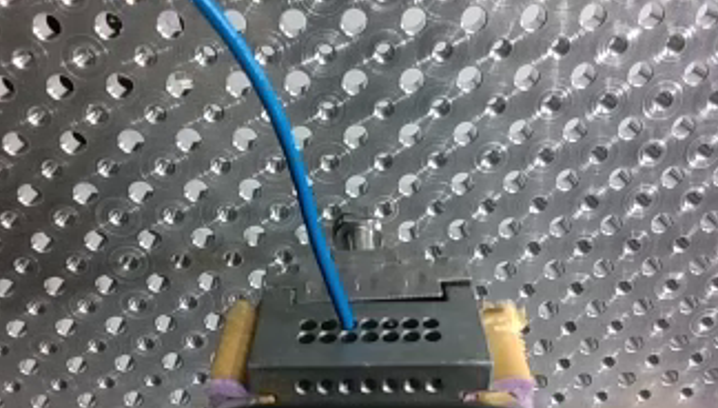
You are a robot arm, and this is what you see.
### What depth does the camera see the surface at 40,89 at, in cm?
23.9

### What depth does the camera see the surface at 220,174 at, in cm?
25.6

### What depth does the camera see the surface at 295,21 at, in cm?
23.2

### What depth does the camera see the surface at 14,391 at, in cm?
29.3

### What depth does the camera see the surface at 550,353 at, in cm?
29.8

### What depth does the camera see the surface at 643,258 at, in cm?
27.7

